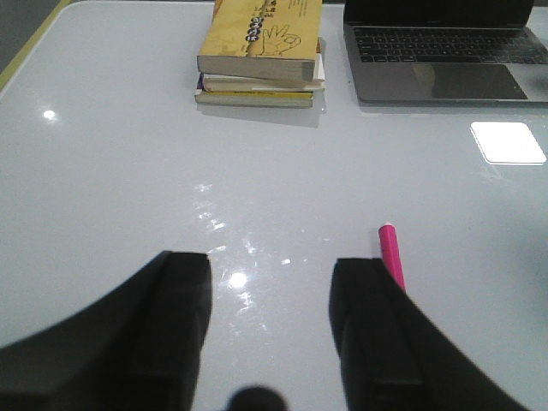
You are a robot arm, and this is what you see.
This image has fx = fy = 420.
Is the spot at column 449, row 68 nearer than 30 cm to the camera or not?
No.
